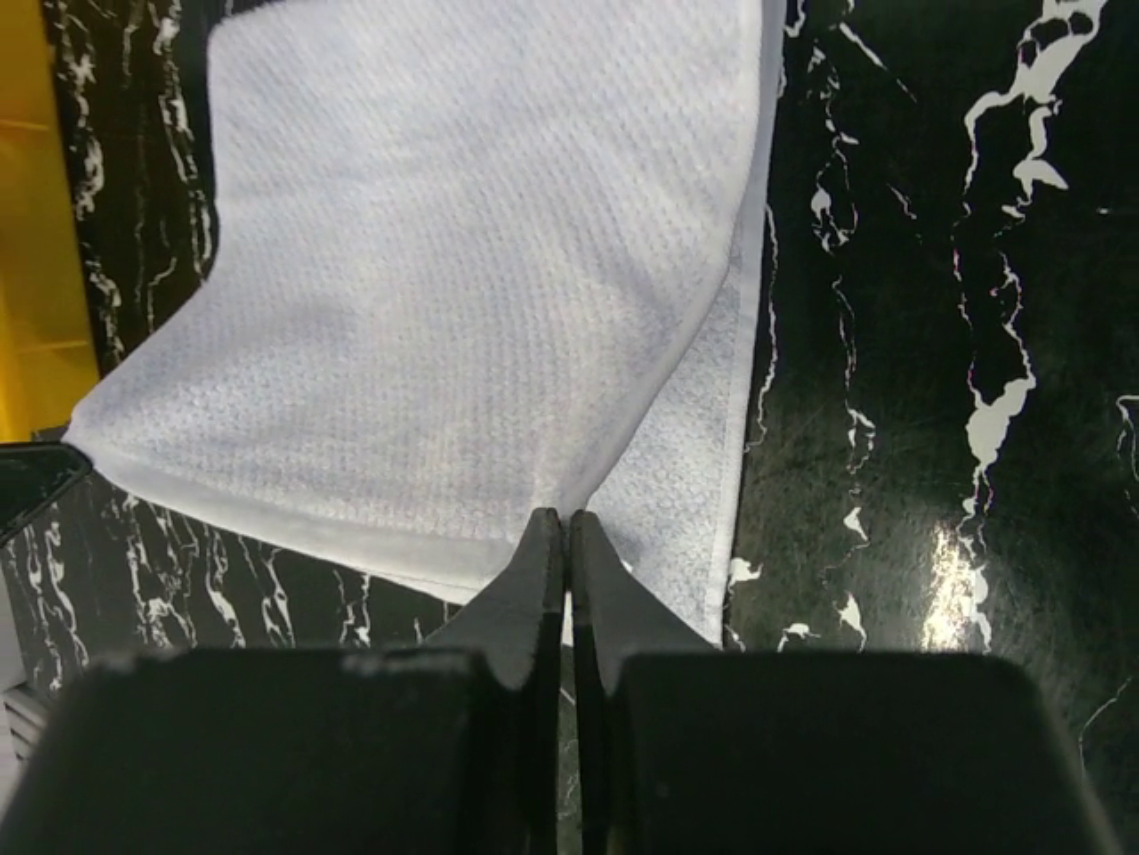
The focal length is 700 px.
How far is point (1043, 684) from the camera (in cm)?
21.6
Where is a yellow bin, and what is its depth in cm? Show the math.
Location: (48, 373)
Edge pixels: (48, 57), (48, 426)
Span in pixels = 426 - 57 = 369 px
Actual span: about 21.4 cm
Depth = focal length * actual span / span in pixels = 700 * 21.4 / 369 = 40.6 cm
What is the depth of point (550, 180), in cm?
22.6
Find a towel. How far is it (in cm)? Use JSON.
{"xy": [488, 223], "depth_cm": 23.9}
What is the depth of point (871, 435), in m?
0.225
